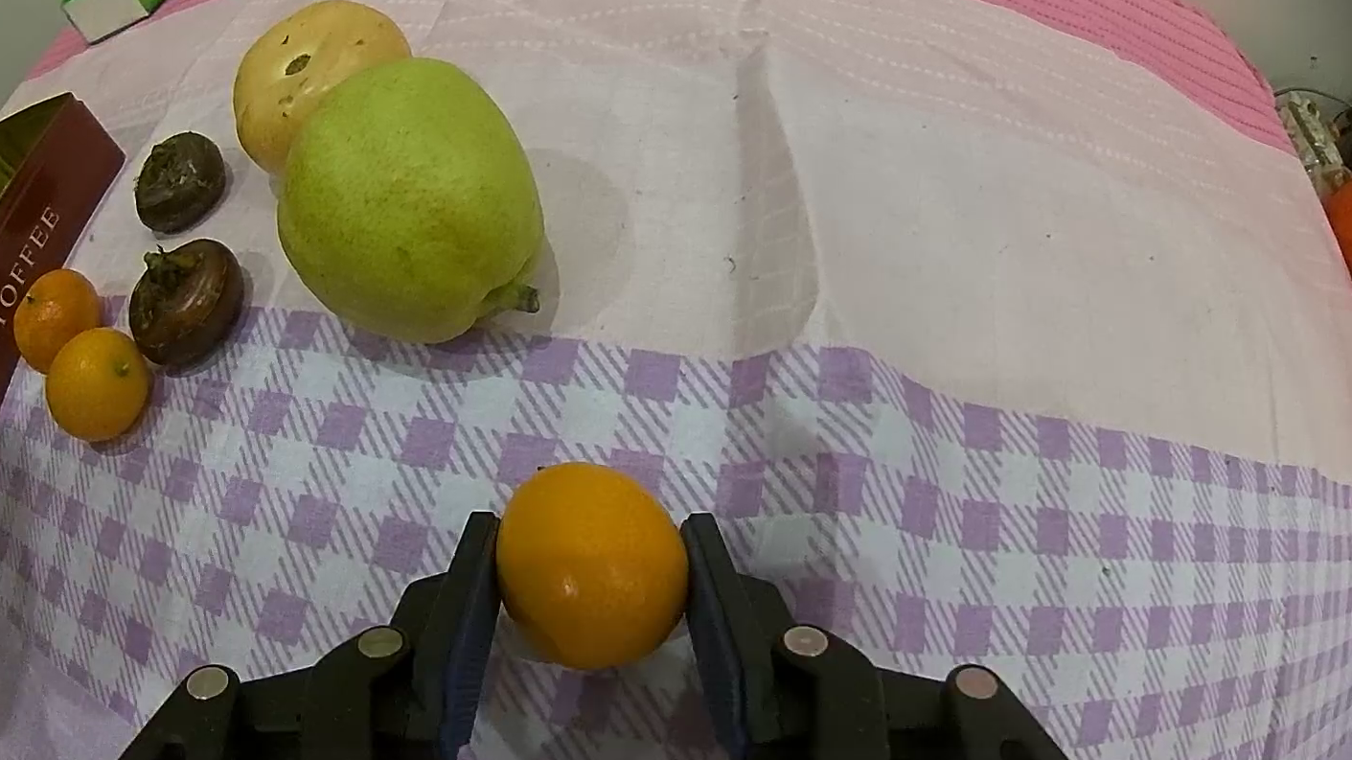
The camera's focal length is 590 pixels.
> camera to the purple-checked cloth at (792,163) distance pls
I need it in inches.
5.8
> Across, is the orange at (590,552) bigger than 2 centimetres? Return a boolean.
True
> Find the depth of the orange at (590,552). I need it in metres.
0.098
